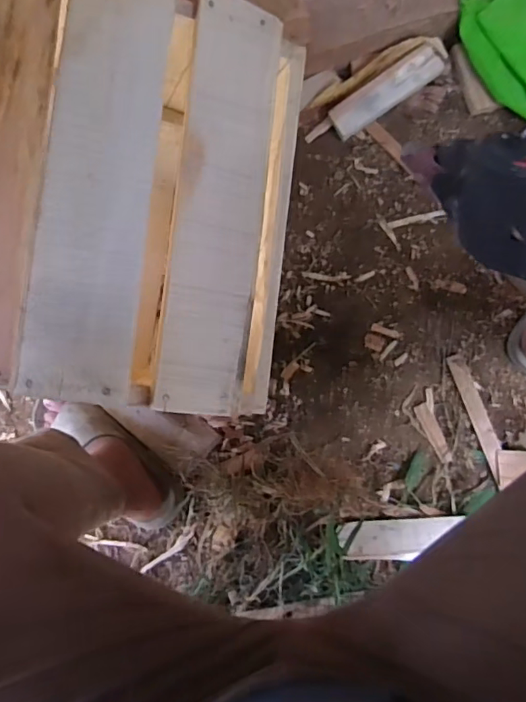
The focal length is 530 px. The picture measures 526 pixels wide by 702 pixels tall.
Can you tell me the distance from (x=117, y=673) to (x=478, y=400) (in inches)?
24.99

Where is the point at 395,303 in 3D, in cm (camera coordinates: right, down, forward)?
(21.7, -7.7, 86.6)

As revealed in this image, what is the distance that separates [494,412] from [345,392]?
0.765ft

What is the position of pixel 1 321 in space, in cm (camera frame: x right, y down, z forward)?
(-20.0, -2.2, 40.5)

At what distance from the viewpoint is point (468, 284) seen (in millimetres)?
863

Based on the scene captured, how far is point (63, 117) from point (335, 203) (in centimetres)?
55.3

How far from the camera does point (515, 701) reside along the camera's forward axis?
1.259 feet

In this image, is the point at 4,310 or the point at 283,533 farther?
the point at 283,533

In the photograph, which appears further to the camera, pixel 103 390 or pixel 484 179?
pixel 103 390

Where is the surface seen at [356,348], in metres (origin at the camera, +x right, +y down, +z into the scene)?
(0.153, -0.004, 0.860)

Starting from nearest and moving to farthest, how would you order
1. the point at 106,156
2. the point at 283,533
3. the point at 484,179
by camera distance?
the point at 484,179, the point at 106,156, the point at 283,533

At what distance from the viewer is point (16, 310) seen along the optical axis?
41.2 centimetres

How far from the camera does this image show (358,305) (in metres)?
0.87

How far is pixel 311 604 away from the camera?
773 mm

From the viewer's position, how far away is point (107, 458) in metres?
0.74

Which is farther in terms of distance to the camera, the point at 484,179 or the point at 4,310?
the point at 4,310

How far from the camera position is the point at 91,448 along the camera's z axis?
0.75 m

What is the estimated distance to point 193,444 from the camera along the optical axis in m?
0.85

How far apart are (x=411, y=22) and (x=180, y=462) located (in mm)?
790

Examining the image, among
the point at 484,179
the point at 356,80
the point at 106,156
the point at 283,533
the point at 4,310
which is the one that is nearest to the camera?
the point at 484,179

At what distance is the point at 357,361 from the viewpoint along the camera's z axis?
0.86 metres

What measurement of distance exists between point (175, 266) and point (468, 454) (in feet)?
1.91

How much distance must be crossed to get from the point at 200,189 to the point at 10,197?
16.0 cm
